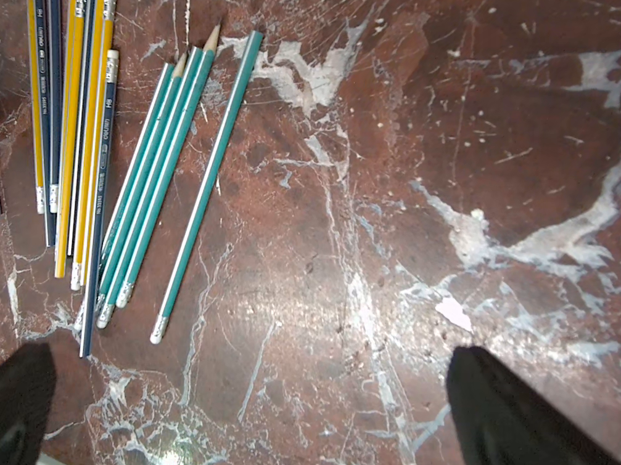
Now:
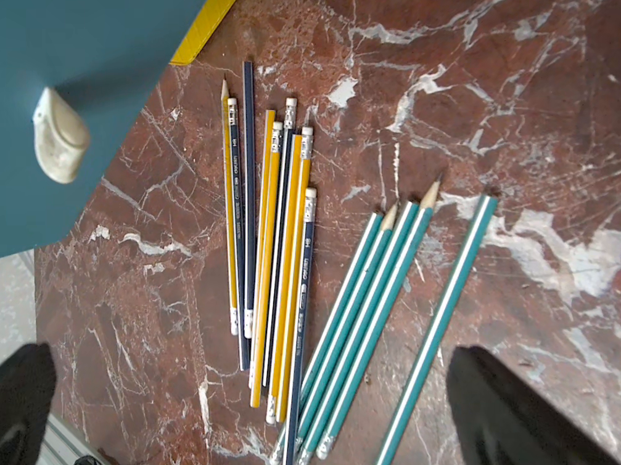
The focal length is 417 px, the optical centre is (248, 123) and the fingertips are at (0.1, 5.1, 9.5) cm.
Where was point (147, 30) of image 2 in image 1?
out of view
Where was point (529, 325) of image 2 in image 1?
[282, 141]
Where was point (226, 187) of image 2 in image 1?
[31, 63]
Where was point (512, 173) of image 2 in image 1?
[274, 11]
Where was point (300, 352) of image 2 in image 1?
[101, 211]
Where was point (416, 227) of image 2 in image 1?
[199, 70]
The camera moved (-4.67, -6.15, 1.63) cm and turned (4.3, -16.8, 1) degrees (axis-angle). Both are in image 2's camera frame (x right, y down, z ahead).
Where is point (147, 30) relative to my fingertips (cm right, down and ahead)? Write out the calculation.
Same point in image 1: out of view, so can't triangulate
Depth ≈ 11.7 cm
Right of the camera ≈ -2.8 cm
Down from the camera ≈ -2.4 cm
Offset = (right, down, depth) - fingertips = (-2.8, -2.4, 11.7) - (0.1, 5.1, 9.5) = (-2.9, -7.5, 2.2) cm
Between the fingers? no
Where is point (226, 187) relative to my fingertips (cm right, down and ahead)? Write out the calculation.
Same point in image 1: (31, 63)
Lens distortion: small, but non-square pixels can throw off triangulation
Depth ≈ 32.2 cm
Right of the camera ≈ -1.7 cm
Down from the camera ≈ 4.6 cm
Offset = (right, down, depth) - fingertips = (-1.7, 4.6, 32.2) - (0.1, 5.1, 9.5) = (-1.8, -0.5, 22.7) cm
Between the fingers? no
